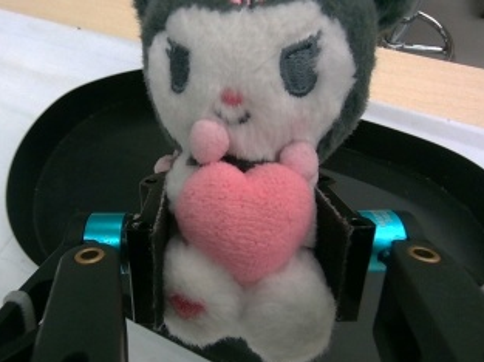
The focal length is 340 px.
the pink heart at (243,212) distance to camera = 7.3 centimeters
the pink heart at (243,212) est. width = 2.9 centimeters
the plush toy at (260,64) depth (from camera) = 7.0 centimeters
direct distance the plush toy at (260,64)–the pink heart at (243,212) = 3.1 centimeters
